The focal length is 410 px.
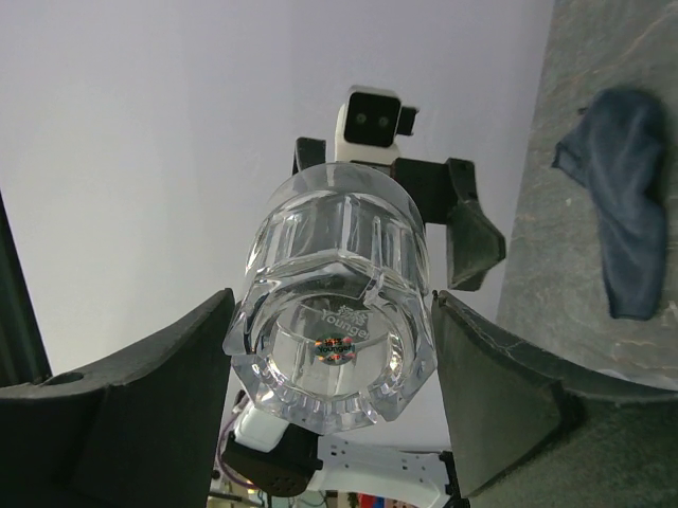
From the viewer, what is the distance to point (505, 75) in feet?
2.24

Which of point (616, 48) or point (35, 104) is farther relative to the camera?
point (35, 104)

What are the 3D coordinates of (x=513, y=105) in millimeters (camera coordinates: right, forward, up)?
(298, 702, 257)

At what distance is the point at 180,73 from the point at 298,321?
0.68 meters

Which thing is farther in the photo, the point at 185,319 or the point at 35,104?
the point at 35,104

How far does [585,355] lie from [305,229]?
489mm

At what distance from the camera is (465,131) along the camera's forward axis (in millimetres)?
718

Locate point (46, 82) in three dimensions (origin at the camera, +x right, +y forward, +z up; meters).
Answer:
(-0.483, 0.676, 0.287)

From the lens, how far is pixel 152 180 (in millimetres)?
738

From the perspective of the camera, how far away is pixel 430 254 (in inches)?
31.66

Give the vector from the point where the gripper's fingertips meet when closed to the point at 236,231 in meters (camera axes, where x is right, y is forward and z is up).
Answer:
(-0.189, 0.624, 0.062)

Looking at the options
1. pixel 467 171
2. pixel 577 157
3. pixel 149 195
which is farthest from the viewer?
pixel 149 195

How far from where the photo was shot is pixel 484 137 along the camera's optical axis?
721mm

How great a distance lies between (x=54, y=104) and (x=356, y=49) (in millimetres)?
514

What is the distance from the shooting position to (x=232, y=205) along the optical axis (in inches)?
29.81

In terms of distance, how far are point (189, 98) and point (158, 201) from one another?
19.2 centimetres

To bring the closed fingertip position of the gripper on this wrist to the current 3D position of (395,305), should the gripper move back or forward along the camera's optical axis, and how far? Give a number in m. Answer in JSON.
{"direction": "back", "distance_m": 0.024}

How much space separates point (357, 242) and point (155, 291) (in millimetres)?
783

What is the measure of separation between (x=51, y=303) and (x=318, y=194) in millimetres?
890

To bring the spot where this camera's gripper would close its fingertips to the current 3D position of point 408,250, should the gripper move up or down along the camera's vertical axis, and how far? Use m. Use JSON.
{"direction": "up", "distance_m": 0.019}

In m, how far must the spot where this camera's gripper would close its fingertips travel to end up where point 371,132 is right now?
0.22

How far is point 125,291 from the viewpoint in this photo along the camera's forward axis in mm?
817

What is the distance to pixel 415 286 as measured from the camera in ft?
0.43

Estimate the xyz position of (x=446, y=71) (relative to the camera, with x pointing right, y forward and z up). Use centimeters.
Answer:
(17.9, 68.1, 30.5)

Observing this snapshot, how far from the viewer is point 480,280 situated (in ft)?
0.85

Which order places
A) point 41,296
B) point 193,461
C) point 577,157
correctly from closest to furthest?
point 193,461, point 577,157, point 41,296

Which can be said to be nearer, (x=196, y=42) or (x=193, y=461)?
(x=193, y=461)
